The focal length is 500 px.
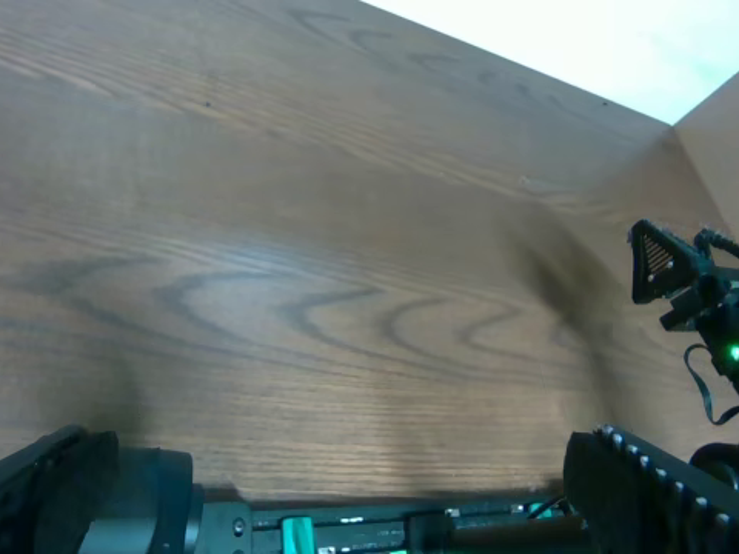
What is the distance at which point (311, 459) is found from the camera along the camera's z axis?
0.406 metres

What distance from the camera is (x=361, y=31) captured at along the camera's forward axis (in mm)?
746

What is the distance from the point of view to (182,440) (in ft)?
1.204

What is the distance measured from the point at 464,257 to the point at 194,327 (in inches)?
13.05

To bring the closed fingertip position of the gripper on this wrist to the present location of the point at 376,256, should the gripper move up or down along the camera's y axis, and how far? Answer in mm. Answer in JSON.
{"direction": "up", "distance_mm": 56}

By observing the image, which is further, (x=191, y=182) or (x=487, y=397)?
(x=487, y=397)

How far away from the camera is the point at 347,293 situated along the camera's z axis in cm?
50.3

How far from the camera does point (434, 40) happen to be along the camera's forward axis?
834 millimetres

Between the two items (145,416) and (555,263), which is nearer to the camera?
(145,416)

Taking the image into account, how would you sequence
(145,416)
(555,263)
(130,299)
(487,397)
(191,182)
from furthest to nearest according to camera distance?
1. (555,263)
2. (487,397)
3. (191,182)
4. (130,299)
5. (145,416)

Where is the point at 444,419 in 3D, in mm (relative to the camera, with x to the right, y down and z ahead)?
(71, 137, 484)

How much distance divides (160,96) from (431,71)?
434 millimetres

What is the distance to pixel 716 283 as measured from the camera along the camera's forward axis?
0.424 metres

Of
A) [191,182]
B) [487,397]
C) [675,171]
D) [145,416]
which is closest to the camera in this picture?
[145,416]

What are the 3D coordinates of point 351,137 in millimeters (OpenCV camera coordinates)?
(-23, -173, 621)

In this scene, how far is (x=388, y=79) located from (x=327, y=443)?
1.717 ft

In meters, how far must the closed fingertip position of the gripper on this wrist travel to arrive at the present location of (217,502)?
0.282

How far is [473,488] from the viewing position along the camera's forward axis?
462 millimetres

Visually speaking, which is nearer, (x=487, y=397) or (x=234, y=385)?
(x=234, y=385)

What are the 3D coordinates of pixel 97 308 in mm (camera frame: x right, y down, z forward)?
(-214, 25, 383)

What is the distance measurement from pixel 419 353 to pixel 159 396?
251 millimetres

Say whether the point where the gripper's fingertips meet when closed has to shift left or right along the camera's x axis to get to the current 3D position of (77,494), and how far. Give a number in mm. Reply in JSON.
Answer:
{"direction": "left", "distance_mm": 47}

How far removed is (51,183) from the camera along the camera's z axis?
1.359ft

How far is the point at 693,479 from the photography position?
74 mm

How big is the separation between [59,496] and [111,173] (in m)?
0.430

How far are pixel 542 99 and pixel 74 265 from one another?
2.657 feet

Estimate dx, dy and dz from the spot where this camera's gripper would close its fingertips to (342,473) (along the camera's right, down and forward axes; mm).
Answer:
(-17, 128, 317)
